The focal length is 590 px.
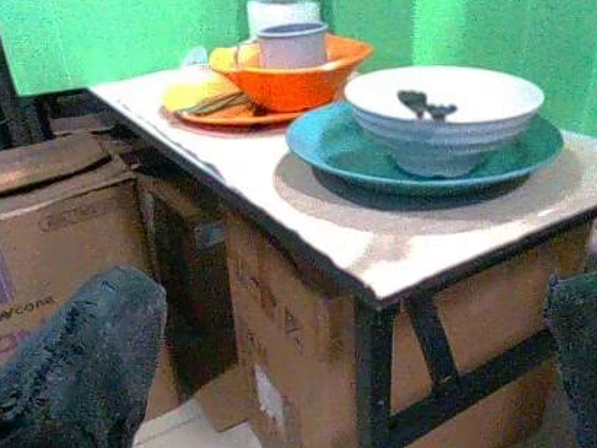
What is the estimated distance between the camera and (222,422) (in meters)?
1.08

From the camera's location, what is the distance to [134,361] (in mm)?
86

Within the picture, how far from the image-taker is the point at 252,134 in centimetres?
58.8

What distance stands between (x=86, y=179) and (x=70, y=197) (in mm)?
75

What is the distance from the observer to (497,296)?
0.78 meters

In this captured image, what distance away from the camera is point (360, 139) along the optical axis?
1.751 feet

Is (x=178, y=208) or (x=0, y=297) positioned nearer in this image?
(x=0, y=297)

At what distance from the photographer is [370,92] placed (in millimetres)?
498

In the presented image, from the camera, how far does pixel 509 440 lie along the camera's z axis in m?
0.97

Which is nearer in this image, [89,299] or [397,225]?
[89,299]

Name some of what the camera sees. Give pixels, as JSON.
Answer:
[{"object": "spoon", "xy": [419, 103]}]

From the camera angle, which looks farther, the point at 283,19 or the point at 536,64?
the point at 283,19

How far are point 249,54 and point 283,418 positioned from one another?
531 millimetres

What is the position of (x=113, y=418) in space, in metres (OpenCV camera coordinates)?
(-0.024, 0.026, 0.077)

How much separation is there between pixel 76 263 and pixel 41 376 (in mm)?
904

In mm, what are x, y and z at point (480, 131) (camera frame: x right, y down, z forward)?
(126, -64, 406)

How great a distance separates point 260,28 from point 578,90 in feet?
1.44

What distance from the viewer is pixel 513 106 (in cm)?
45.5
